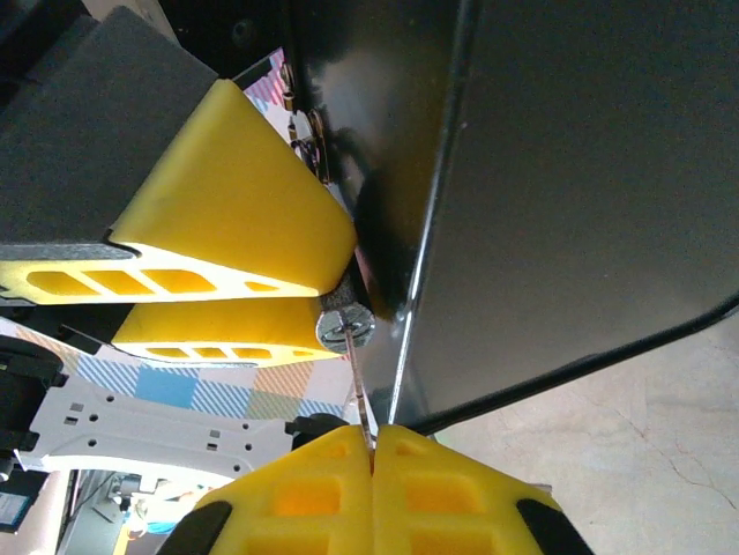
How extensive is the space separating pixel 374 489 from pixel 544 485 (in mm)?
279

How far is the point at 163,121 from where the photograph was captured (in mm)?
69

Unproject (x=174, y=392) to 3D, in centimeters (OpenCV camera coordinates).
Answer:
(-30.1, 18.0, 71.8)

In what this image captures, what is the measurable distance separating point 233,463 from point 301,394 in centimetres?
38.5

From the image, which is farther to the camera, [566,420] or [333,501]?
[566,420]

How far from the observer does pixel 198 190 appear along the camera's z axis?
0.224 ft

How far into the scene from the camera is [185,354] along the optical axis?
12.2cm

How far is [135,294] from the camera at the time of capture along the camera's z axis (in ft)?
0.268

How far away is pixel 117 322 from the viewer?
120mm

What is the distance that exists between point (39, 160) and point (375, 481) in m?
0.069

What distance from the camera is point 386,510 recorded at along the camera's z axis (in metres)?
0.060

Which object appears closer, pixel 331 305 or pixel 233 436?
pixel 331 305

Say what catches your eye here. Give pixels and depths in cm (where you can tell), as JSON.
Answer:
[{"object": "key", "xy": [363, 399]}, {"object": "black box", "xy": [554, 208]}, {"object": "padlock", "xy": [343, 320], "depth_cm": 8.7}]

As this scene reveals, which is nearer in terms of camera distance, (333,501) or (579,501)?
(333,501)

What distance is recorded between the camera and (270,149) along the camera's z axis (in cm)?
7.7

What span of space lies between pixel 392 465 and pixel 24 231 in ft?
0.211

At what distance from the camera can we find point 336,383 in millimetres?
767

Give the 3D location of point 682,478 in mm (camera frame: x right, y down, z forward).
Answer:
(153, 96, 216)
